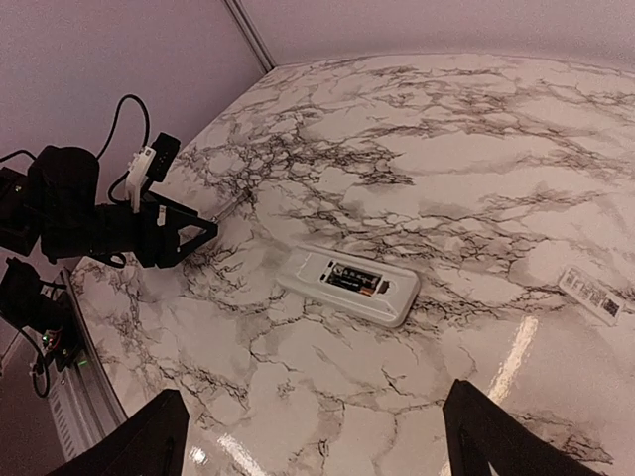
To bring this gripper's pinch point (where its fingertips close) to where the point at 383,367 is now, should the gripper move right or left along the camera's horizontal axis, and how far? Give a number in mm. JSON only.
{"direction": "right", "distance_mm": 53}

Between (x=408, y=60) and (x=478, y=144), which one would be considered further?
(x=408, y=60)

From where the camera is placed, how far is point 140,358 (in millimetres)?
351

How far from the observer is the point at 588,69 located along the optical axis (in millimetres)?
336

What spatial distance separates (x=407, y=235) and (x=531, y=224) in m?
0.116

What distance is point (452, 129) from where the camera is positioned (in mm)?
375

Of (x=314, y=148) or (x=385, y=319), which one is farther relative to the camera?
(x=314, y=148)

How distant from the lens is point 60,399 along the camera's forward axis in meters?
0.364

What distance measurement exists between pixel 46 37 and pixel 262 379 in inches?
29.31

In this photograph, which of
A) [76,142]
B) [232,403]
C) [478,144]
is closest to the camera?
[232,403]

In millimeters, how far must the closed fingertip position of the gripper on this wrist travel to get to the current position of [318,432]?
162

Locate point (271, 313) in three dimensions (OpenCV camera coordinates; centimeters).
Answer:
(-3.7, 7.4, 31.7)

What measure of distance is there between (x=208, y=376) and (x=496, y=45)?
0.636 m

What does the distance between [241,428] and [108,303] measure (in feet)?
1.074

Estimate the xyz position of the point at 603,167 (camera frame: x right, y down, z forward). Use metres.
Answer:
(0.291, -0.068, 0.247)

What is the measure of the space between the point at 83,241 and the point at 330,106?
418 mm

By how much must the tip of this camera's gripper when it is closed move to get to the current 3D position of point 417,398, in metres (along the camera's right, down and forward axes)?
(0.073, 0.063, 0.120)

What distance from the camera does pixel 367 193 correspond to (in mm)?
367

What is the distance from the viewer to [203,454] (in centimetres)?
24.6

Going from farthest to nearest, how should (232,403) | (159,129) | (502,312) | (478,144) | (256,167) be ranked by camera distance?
(159,129) > (256,167) > (478,144) > (232,403) > (502,312)

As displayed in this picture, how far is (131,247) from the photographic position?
13.79 inches

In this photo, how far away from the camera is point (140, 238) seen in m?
0.349

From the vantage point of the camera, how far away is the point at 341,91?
1.821 ft

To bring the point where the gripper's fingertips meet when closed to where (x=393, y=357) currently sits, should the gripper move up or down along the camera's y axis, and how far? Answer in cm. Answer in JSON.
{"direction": "down", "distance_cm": 4.0}

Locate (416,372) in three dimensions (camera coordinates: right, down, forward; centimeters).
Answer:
(7.7, 9.9, 22.6)

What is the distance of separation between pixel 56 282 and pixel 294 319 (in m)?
0.618

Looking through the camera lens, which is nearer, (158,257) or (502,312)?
(502,312)
